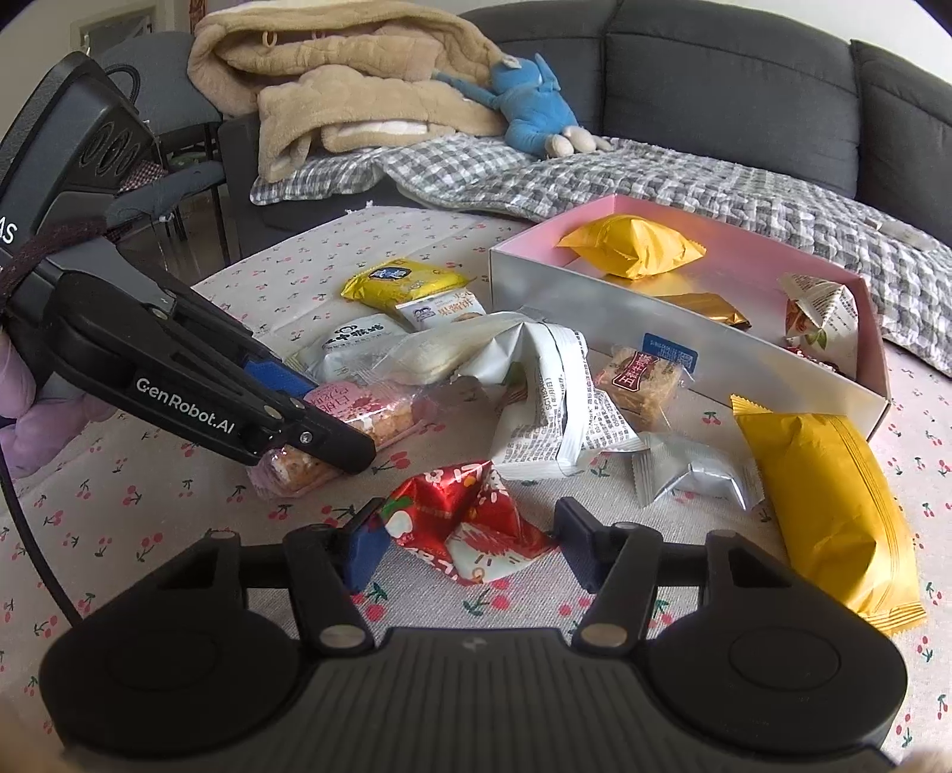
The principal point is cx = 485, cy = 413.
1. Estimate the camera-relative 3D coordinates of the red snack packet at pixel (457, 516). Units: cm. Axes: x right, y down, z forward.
(-0.4, 3.1, 12.2)
